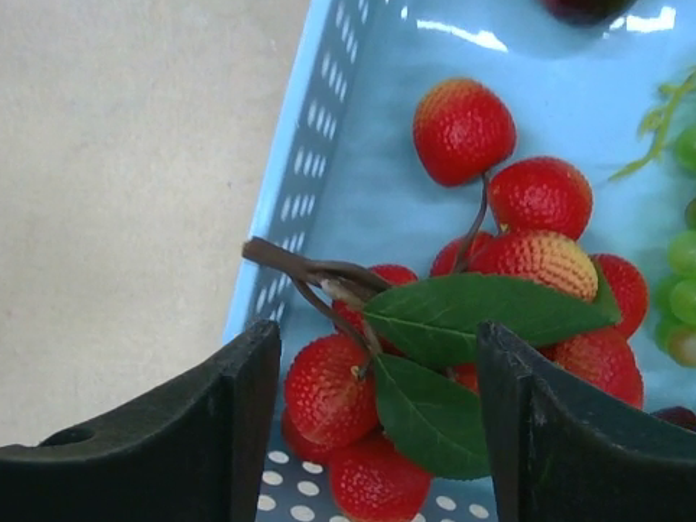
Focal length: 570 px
The distance between the lens and the light-blue basket @ <419, 3> is 228 mm.
Compared with the fingertips, the light-blue basket @ <419, 3> sits off to the side by 16 mm right.
The separation between the fingertips and the green leaf @ <428, 415> measures 36 mm.
